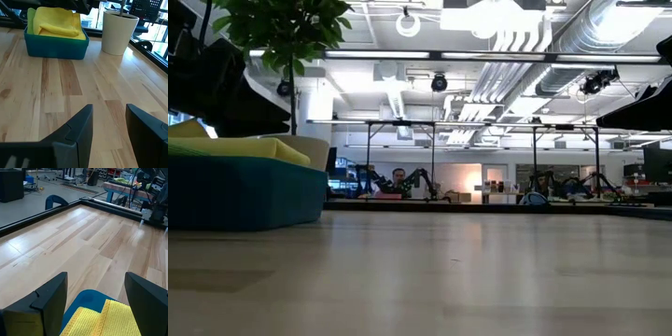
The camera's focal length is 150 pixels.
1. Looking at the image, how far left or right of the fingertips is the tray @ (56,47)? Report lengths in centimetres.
12.7 cm left
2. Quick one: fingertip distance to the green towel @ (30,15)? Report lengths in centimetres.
around 42.5 cm
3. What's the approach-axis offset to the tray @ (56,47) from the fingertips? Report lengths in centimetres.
around 34.7 cm
